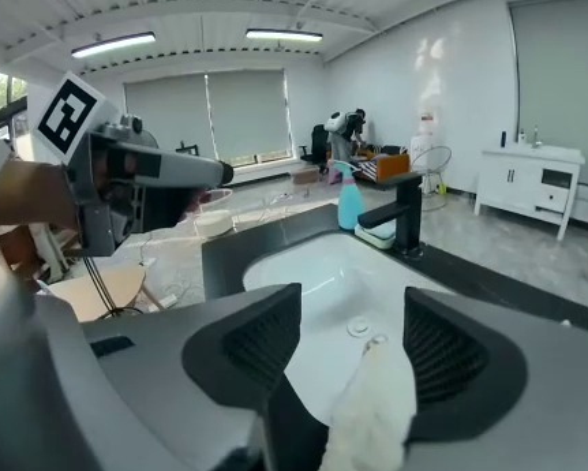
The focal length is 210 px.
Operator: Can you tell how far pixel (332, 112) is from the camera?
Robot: Roughly 426.8 centimetres.
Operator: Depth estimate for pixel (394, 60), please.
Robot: It's roughly 221.6 centimetres from the lens.
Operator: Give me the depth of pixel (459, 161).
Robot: I'd say 200.2 centimetres.
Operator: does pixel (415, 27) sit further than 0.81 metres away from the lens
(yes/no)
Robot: yes
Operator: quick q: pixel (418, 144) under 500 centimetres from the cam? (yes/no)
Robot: yes
